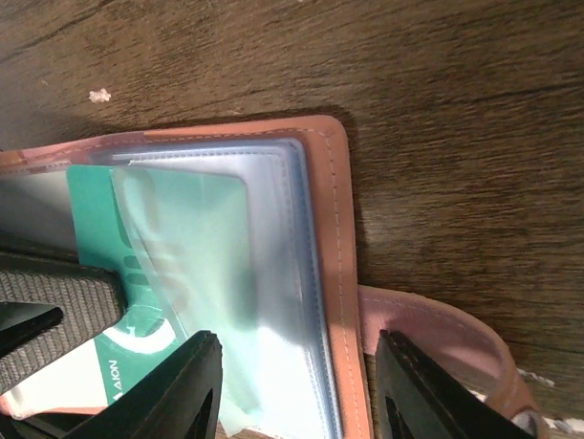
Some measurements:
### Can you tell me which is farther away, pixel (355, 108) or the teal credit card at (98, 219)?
The teal credit card at (98, 219).

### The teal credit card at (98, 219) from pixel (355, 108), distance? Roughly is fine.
81 mm.

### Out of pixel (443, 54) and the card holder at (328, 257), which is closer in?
Pixel (443, 54).

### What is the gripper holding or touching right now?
A dark, textured gripper finger at the left seems to be against the teal card.

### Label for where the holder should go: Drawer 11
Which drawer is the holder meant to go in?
Drawer 11

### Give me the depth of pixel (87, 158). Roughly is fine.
109 mm.

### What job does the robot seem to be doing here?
It seems to be sliding a card into or out of a clear-windowed holder.

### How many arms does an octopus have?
An octopus has eight arms.

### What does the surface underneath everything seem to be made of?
It looks like dark brown wood with a visible grain.

